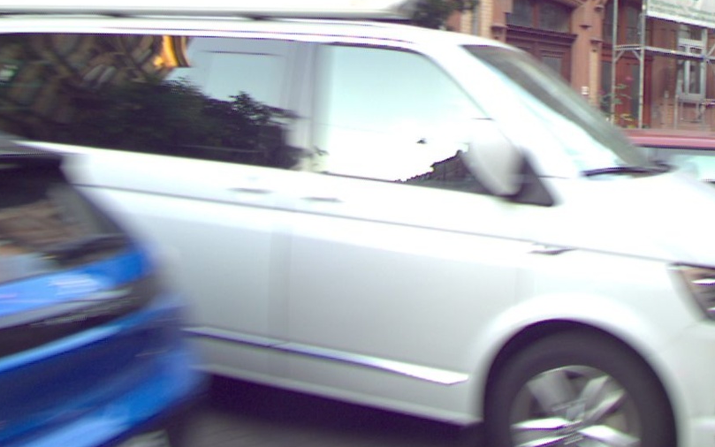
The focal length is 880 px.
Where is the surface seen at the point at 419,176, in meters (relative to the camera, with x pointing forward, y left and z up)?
(3.72, -0.27, 0.20)

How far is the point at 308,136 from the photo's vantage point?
13.0 ft

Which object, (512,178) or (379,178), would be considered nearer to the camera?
(512,178)

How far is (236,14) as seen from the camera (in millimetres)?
4386

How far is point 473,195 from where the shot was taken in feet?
11.9

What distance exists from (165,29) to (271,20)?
0.58 m

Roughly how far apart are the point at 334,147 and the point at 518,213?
2.88 feet

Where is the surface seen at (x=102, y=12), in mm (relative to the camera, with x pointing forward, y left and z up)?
(4591, 1323, 1059)

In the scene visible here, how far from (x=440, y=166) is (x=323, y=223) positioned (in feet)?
1.87

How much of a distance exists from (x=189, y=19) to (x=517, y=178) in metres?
1.88

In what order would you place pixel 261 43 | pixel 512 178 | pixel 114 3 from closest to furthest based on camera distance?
pixel 512 178
pixel 261 43
pixel 114 3

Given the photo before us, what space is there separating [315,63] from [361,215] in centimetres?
69

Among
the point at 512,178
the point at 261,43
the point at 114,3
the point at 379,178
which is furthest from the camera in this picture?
the point at 114,3

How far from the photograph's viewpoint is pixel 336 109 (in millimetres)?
4022

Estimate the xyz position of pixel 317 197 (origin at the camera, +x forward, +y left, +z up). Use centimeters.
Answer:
(391, 17, 12)

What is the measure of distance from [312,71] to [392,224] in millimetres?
793

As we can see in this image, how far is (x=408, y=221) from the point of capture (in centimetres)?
373

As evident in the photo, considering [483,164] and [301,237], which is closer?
[483,164]

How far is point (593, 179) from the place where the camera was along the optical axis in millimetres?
3431

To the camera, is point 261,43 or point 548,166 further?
point 261,43

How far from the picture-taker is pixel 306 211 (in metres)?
3.94

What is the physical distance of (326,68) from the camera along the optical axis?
392cm

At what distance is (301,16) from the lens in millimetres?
4269
